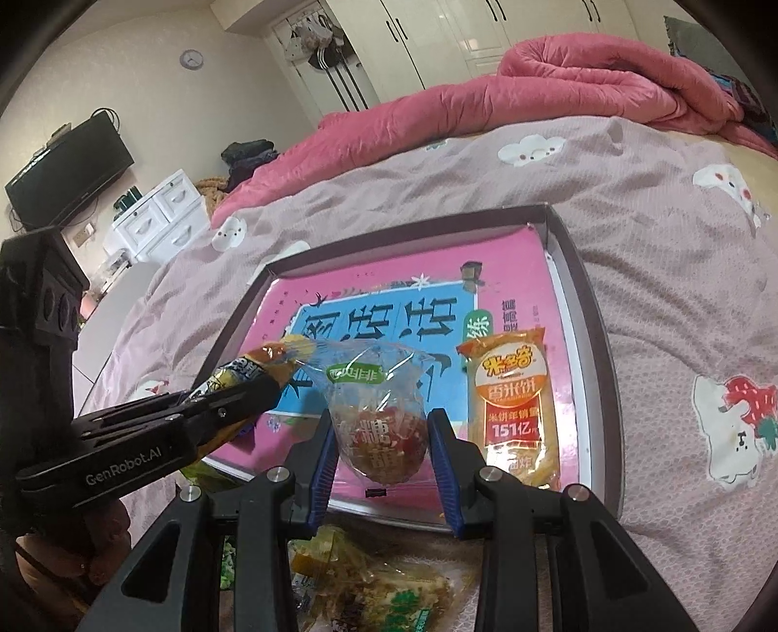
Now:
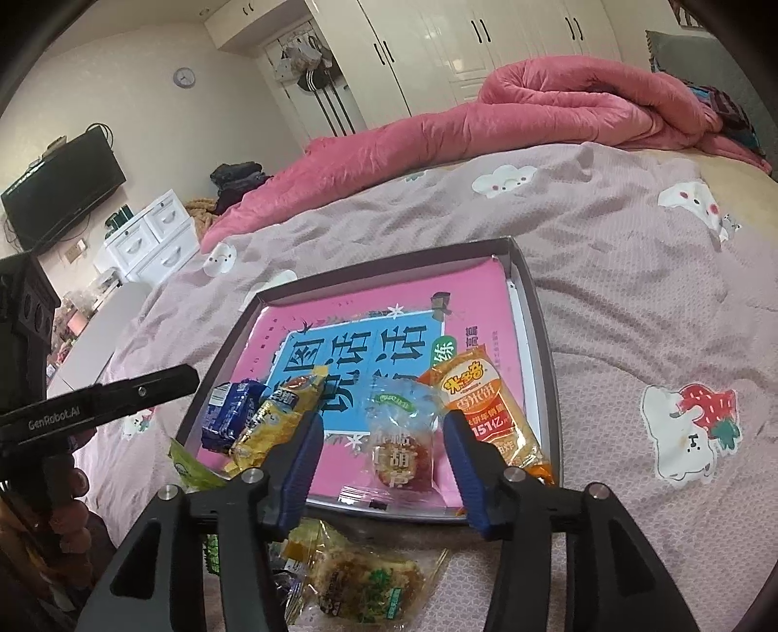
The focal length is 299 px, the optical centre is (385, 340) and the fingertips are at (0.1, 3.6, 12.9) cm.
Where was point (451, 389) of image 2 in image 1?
[489, 370]
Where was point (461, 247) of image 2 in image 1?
[493, 213]
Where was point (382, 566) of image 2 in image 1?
[409, 586]
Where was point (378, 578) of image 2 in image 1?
[403, 600]
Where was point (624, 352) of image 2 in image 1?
[672, 336]
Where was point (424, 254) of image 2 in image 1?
[451, 220]
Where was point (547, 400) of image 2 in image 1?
[600, 386]
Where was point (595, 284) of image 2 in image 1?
[640, 259]
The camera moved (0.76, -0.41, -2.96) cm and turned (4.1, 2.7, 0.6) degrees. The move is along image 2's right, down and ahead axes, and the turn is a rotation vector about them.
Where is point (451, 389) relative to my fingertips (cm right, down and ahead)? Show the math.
In image 1: (489, 370)
Lens distortion: too large to triangulate
Estimated depth: about 17.0 cm
Right of the camera = (x - centre x) * depth / focal length = (451 - 385) * 17.0 / 299 = 3.8 cm
Down from the camera = (y - centre y) * depth / focal length = (389 - 340) * 17.0 / 299 = 2.8 cm
Offset = (right, down, depth) - fingertips = (3.8, 2.8, 17.0) - (0.1, 3.6, 12.9) = (3.7, -0.8, 4.1) cm
If I closed now, would that point be between the fingertips? no
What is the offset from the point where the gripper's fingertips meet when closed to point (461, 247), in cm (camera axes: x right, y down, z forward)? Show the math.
In image 1: (493, 213)
Lens distortion: too large to triangulate
Estimated depth: about 26.0 cm
Right of the camera: about 7.0 cm
Down from the camera: about -8.6 cm
Offset = (right, down, depth) - fingertips = (7.0, -8.6, 26.0) - (0.1, 3.6, 12.9) = (6.9, -12.2, 13.1) cm
If I closed now, would that point be between the fingertips? no
